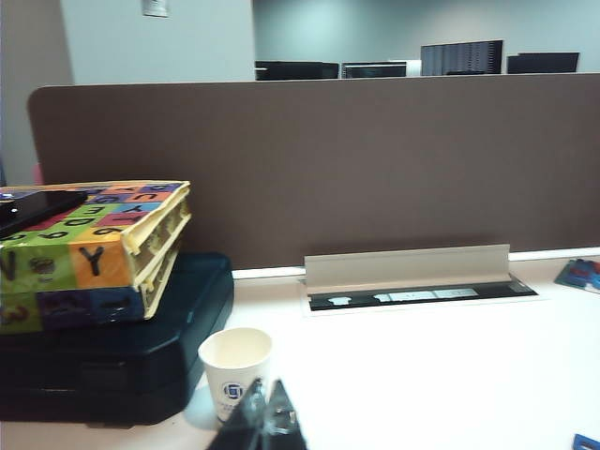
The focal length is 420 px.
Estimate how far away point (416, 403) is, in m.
0.466
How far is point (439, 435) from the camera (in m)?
0.423
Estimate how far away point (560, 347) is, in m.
0.557
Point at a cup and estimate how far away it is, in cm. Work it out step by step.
Pixel: (235, 371)
Endpoints: (207, 380), (269, 362)
Size in the image = sqrt((269 - 207)^2 + (380 - 362)^2) = 65 px
Actual size: about 6.3 cm
Distance = focal length * actual size / size in the image = 420 * 6.3 / 65 = 40.7 cm
